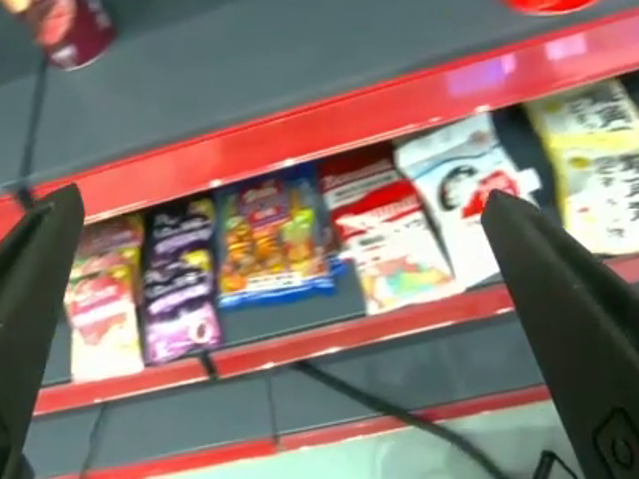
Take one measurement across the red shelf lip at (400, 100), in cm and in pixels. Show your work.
Physical size ≈ 3.9 cm
Edges: (394, 79), (409, 130)
Size in pixels = √((409 - 394)² + (130 - 79)²) = 53 px
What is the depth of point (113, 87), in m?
0.43
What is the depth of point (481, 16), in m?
0.35
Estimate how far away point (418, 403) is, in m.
0.99
